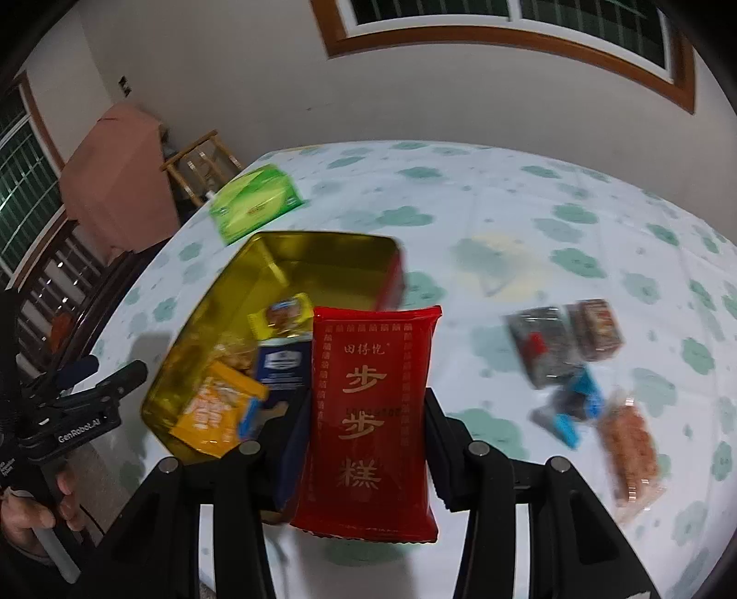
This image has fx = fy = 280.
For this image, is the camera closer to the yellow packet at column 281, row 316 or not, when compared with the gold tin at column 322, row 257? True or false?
true
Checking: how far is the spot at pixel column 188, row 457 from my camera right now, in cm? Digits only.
17.0
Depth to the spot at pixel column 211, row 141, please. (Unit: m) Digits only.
1.257
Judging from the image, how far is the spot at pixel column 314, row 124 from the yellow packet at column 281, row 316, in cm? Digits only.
128.5
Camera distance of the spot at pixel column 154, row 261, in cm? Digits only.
44.5
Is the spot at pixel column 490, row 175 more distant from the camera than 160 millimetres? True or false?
true
